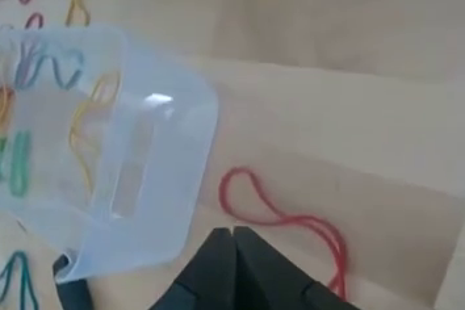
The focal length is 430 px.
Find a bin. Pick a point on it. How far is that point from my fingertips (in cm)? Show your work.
Where the fingertips would meet: at (233, 253), depth ≈ 10.9 cm
Bin: at (129, 181), depth ≈ 32.1 cm
Forward = object depth − fingertip depth = 32.1 − 10.9 = 21.2 cm
Right of the fingertips ≈ -5.8 cm
Down from the fingertips ≈ -1.7 cm
Straight-line distance = √(forward² + right² + down²) = √(21.2² + (-5.8)² + (-1.7)²) = 22.0 cm
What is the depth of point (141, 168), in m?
0.31
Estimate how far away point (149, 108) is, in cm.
31.6
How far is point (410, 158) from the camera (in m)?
0.19
